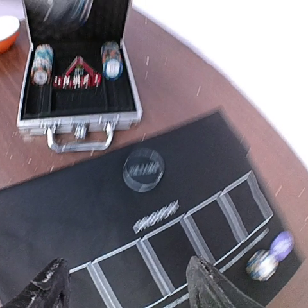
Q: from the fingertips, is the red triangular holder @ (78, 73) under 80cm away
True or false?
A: true
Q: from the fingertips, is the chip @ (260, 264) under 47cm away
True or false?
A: true
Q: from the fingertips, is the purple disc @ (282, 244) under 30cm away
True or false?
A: false
